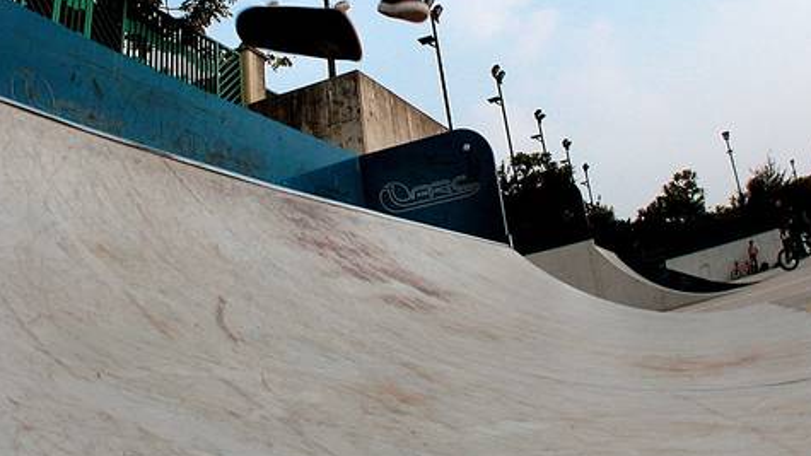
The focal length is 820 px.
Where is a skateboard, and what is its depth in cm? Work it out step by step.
Location: (301, 31)
Edges: (234, 23), (362, 45)
Span in the image = √((362 − 234)² + (45 − 23)²) = 130 px
True span ≈ 70.2 cm
Depth = focal length × true span / span in the image = 820 × 70.2 / 130 = 442.8 cm
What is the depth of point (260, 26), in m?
4.400
